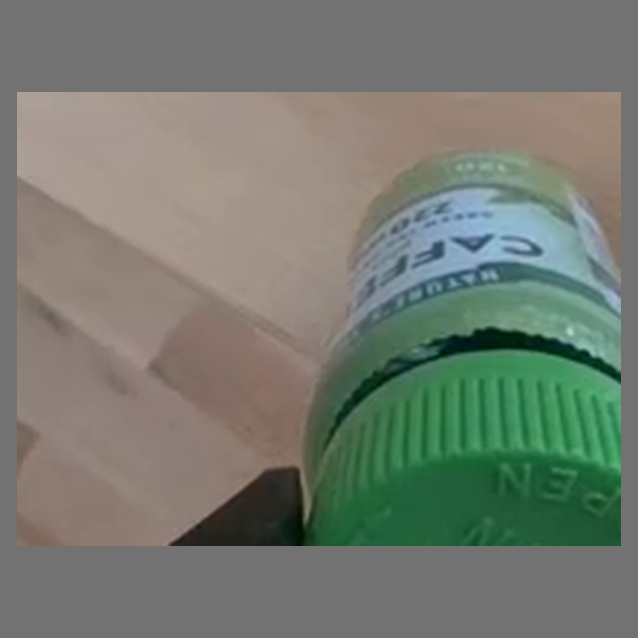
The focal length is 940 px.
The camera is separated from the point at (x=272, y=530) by 8.7 centimetres.
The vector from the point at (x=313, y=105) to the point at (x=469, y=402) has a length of 13.1 centimetres.
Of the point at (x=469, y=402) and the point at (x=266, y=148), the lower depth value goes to the point at (x=469, y=402).
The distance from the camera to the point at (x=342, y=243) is 20.7 centimetres.
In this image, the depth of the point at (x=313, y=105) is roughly 20.6 centimetres.
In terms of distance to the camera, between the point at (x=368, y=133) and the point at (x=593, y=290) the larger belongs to the point at (x=368, y=133).
